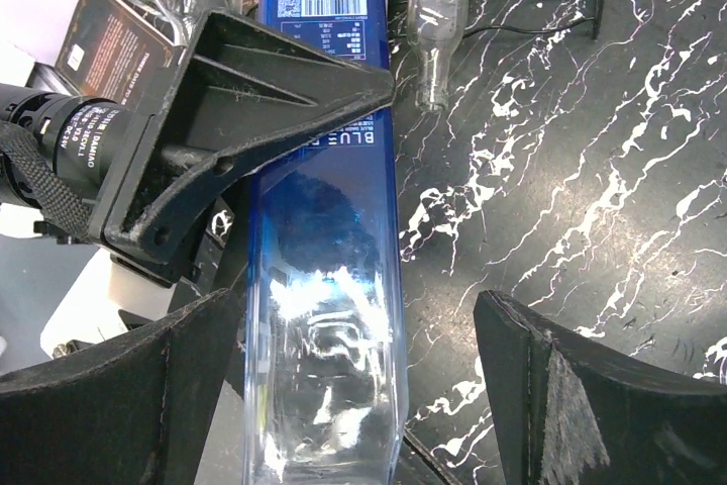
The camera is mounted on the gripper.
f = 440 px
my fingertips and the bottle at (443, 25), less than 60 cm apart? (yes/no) yes
